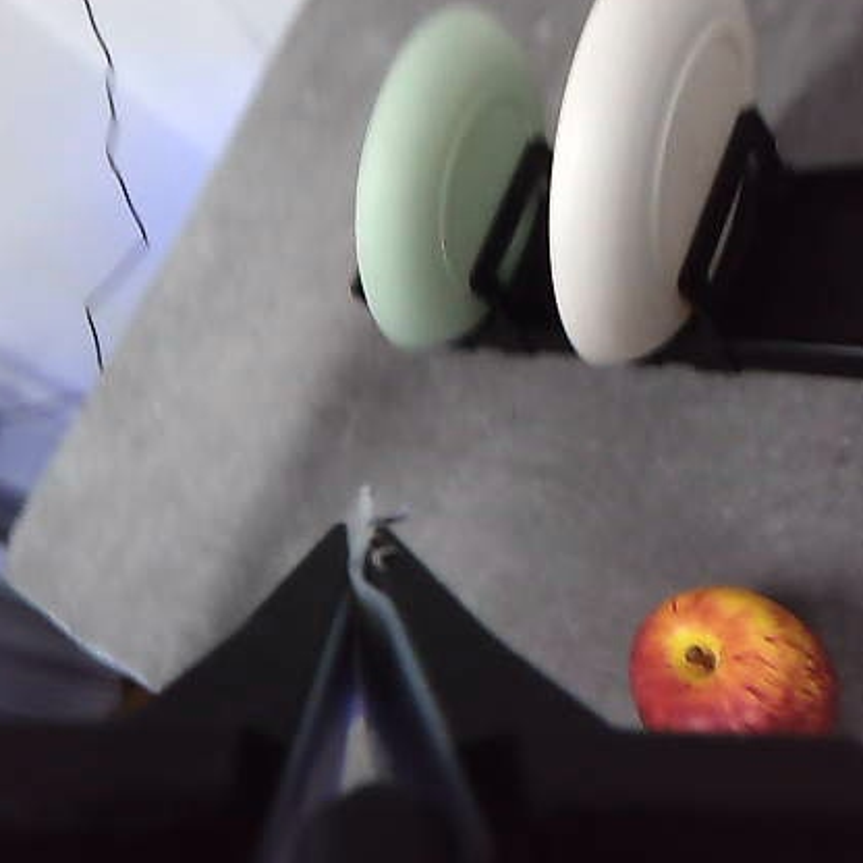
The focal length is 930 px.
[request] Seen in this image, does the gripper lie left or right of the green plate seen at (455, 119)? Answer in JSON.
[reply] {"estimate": "left"}
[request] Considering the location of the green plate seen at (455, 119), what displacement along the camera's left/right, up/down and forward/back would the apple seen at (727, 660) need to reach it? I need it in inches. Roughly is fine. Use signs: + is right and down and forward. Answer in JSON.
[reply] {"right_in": -3, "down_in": -9, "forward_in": 5}
